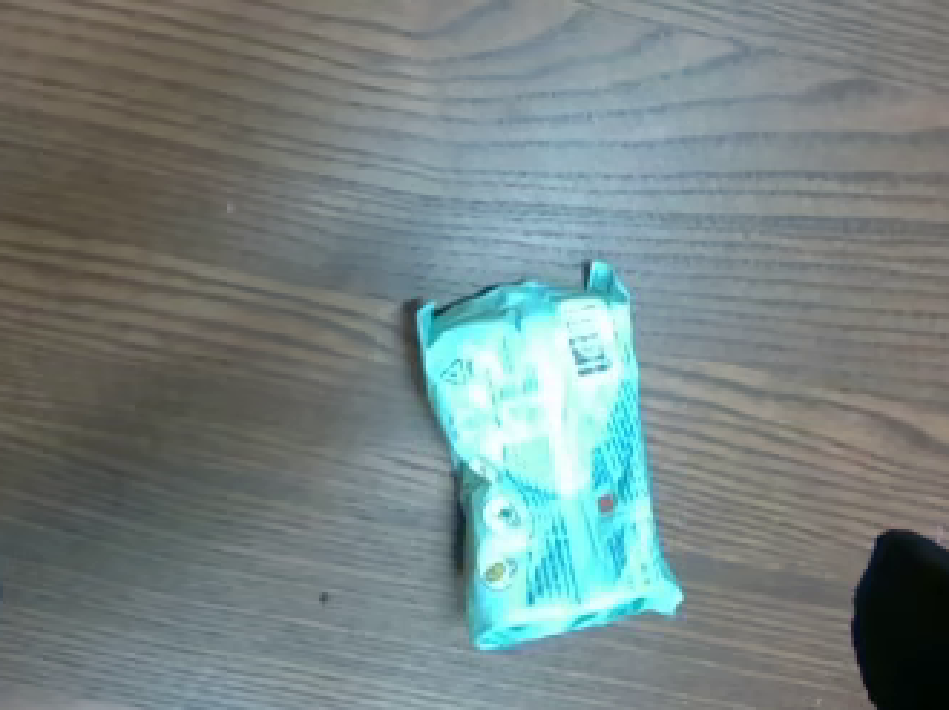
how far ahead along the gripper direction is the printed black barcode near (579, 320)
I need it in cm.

approx. 20.9 centimeters

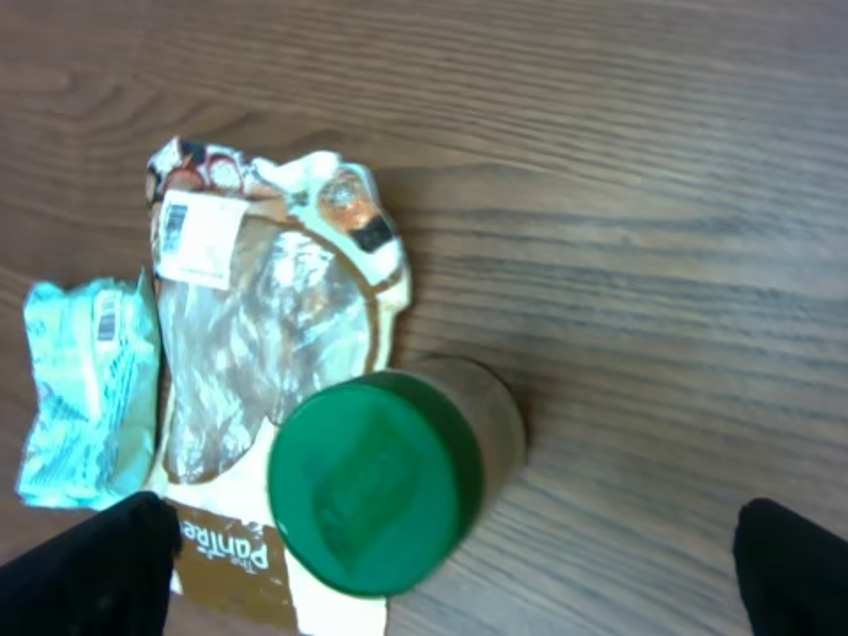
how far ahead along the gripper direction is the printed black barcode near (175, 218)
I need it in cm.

approx. 18.1 centimeters

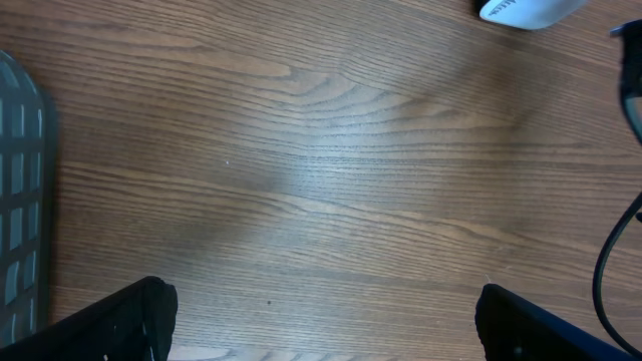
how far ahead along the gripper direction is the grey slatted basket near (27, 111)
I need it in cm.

approx. 14.9 centimeters

